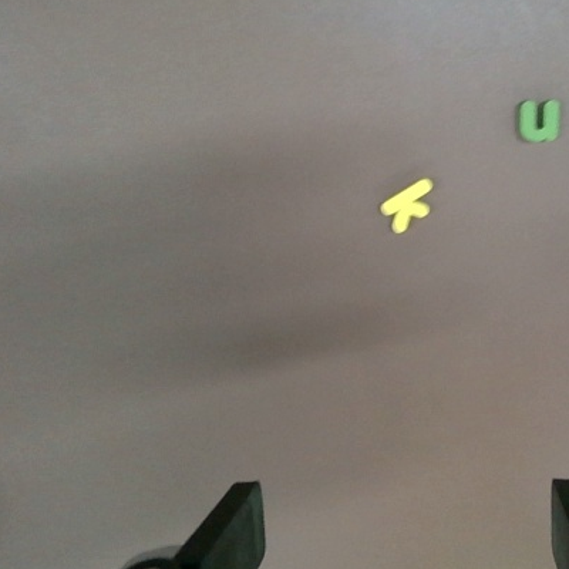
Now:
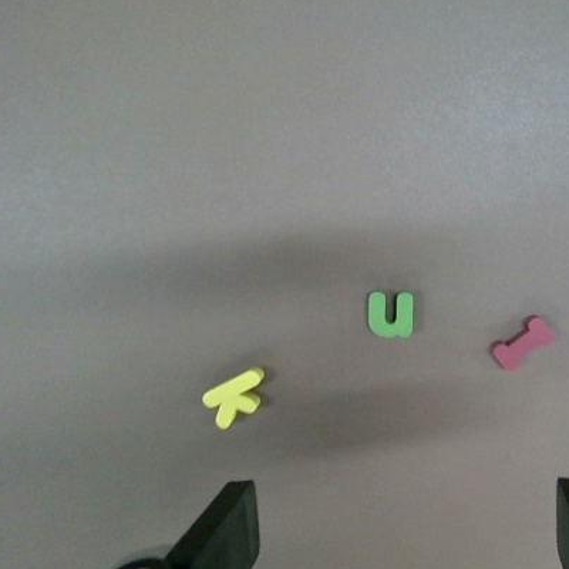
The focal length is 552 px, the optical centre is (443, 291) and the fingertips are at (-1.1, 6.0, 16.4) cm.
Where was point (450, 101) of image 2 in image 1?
out of view
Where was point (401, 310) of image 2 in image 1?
[548, 117]
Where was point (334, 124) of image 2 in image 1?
out of view
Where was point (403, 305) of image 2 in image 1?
[549, 113]
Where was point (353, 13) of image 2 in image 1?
out of view
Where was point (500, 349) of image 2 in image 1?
out of view
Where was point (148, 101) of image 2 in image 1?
out of view
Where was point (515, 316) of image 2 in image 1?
out of view
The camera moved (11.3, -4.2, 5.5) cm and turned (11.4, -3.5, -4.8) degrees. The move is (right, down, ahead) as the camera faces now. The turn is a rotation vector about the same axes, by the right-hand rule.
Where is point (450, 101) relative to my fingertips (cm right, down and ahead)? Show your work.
In image 1: out of view, so can't triangulate
Depth ≈ 27.7 cm
Right of the camera = (x − centre x) × depth / focal length = (450 − 443) × 27.7 / 552 = 0.4 cm
Down from the camera = (y − centre y) × depth / focal length = (101 − 291) × 27.7 / 552 = -9.5 cm
From the fingertips = (right, down, depth) − fingertips = (0.4, -9.5, 27.7) − (-1.1, 6.0, 16.4) = (1.5, -15.5, 11.3) cm
Between the fingers? no
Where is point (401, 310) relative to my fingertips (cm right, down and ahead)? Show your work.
In image 1: (548, 117)
Lens distortion: small
Corrected for the turn = (548, 117) rotated by (-11.4, 3.5, 4.8) degrees = (588, 241)
Parallax in x = 588 − 401 = 187 px
Pixels from centre = 588 − 443 = 145 px
Depth = (focal length × move right − pixels from centre × move ahead) / parallax = (552 × 11.3 − 145 × 5.5) / 187 = (6237.6 − 797.5) / 187 = 5440.1 / 187 = 29.1 cm
Right of the camera = (x − centre x) × depth / focal length = (401 − 443) × 29.1 / 552 = -2.2 cm
Down from the camera = (y − centre y) × depth / focal length = (310 − 291) × 29.1 / 552 = 1.0 cm
From the fingertips = (right, down, depth) − fingertips = (-2.2, 1.0, 29.1) − (-1.1, 6.0, 16.4) = (-1.1, -5.0, 12.7) cm
Between the fingers? no
